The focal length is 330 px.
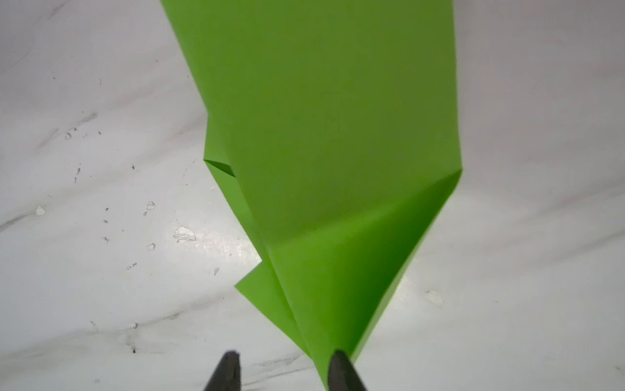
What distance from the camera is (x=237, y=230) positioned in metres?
0.176

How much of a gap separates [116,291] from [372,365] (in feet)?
0.517

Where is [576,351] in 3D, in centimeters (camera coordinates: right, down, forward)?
(12.7, 7.1, 17.6)

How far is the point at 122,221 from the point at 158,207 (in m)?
0.026

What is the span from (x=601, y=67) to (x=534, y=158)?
0.040 metres

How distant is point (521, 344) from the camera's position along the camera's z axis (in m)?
0.178

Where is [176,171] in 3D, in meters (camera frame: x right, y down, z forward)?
(-0.074, -0.012, 0.170)

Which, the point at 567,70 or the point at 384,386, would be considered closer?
the point at 567,70

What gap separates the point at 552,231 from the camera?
16.1 cm

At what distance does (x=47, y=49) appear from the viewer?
6.20 inches

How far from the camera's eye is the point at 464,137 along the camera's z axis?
0.153m

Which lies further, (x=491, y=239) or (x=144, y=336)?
(x=144, y=336)

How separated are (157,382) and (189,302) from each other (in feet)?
0.212

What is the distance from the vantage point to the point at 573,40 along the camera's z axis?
0.459 ft

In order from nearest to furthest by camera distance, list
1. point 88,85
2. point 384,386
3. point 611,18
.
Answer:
point 611,18
point 88,85
point 384,386

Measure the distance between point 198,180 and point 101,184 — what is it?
0.060 metres

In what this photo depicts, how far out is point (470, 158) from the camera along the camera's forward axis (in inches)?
6.12

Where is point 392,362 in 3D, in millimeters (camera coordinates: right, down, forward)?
(43, 85, 188)

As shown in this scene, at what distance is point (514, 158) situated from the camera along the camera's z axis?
15.4cm

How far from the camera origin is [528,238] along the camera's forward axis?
0.535 feet

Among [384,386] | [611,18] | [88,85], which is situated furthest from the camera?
[384,386]

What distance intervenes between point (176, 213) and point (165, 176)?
0.020 m

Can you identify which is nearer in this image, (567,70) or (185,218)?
(567,70)
